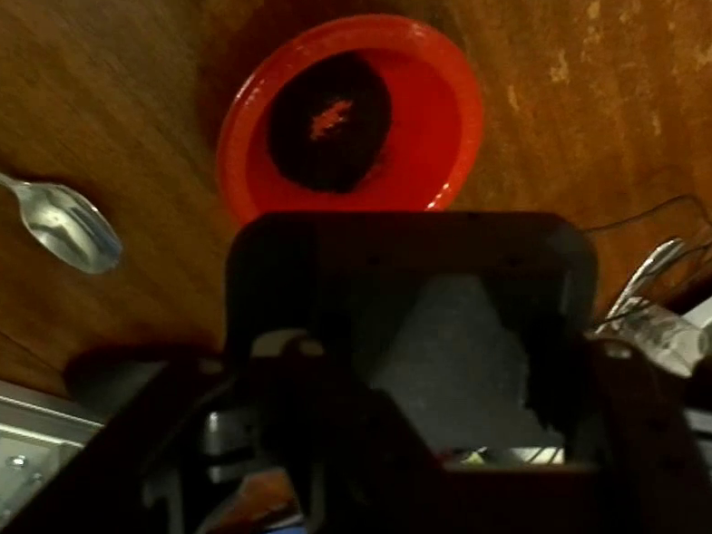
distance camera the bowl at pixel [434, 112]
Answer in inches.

15.2 in

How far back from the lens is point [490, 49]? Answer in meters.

0.404 m

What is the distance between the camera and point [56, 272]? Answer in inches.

15.7 in

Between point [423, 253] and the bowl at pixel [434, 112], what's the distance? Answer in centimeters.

25.1 cm

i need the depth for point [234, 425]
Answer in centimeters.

11.4 cm

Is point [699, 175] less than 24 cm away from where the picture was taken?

no

